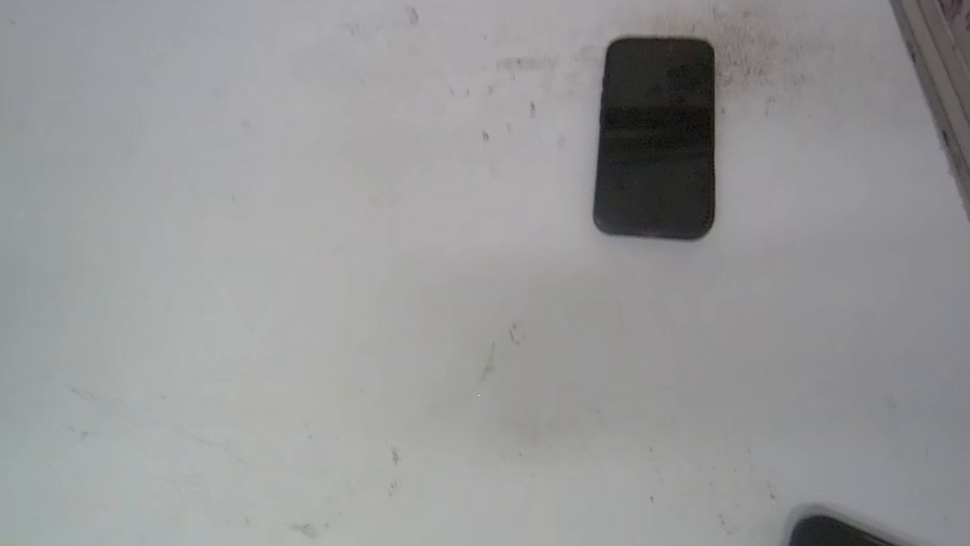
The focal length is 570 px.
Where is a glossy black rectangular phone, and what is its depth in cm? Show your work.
Location: (657, 120)
Edges: (600, 136), (713, 139)
Span in pixels = √((713 − 600)² + (139 − 136)²) = 113 px
True span ≈ 7.3 cm
Depth = focal length × true span / span in pixels = 570 × 7.3 / 113 = 36.8 cm
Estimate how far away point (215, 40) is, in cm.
47.2
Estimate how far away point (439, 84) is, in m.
0.430
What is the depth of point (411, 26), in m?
0.454
